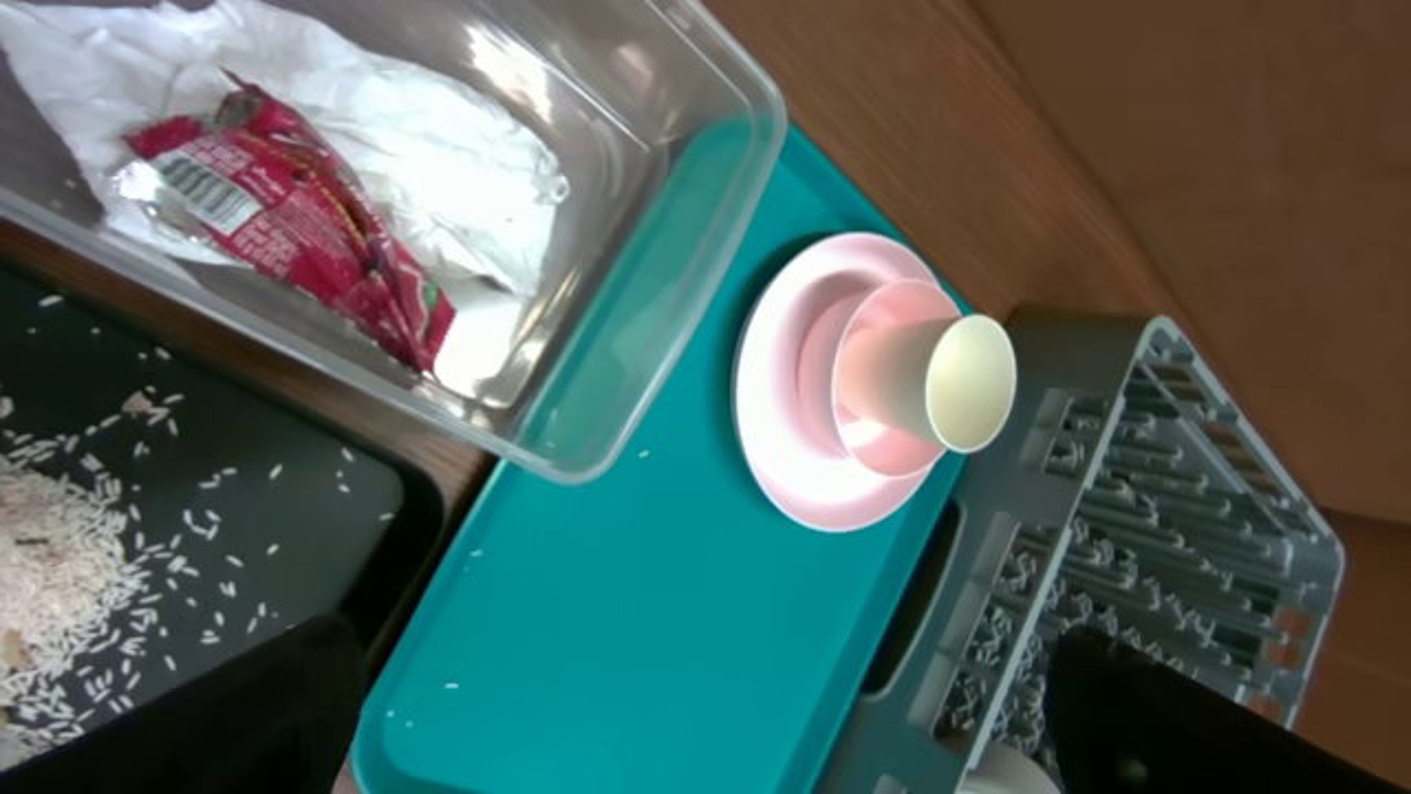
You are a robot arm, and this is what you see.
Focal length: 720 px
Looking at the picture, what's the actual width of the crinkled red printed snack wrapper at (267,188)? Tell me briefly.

Looks like 4.9 centimeters.

